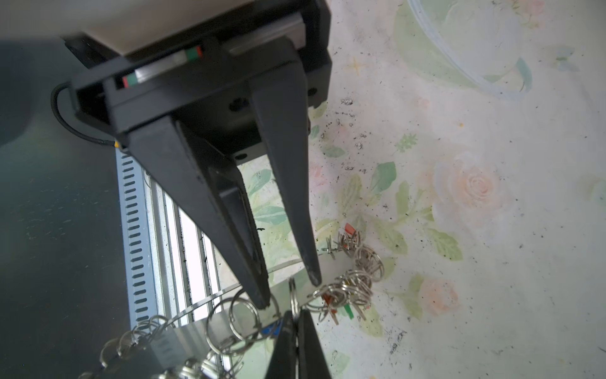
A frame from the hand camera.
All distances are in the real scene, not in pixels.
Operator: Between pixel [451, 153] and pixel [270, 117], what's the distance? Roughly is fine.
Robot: 33 cm
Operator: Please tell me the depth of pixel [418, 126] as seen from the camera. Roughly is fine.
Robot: 32 cm
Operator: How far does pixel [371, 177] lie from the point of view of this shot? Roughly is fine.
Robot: 31 cm
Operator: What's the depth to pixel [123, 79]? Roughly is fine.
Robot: 8 cm
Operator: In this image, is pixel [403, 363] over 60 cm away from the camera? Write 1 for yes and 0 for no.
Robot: 0
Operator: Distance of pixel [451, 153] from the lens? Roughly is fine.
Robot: 31 cm
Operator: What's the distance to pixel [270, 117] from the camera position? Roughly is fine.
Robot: 8 cm
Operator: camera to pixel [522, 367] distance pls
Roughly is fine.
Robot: 25 cm
